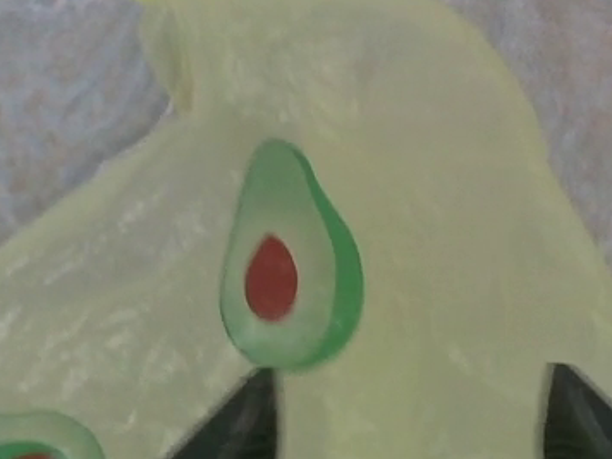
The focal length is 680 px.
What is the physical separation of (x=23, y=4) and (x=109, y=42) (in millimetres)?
45

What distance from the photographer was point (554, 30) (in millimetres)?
263

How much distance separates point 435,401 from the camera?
22.1 centimetres

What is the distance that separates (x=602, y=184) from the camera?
242 mm

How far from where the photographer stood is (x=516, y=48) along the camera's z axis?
0.862 ft

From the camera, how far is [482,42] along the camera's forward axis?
0.263 m

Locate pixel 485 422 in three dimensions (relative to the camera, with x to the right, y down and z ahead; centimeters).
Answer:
(5.9, 6.3, 22.0)

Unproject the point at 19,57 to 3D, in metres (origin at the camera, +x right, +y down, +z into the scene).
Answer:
(-0.118, -0.072, 0.292)

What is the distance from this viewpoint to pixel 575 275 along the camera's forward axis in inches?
9.14

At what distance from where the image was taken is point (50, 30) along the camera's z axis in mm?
293

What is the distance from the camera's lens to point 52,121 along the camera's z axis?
0.281 metres

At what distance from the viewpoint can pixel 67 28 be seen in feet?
0.960

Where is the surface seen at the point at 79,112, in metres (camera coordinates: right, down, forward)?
(-0.090, -0.047, 0.280)
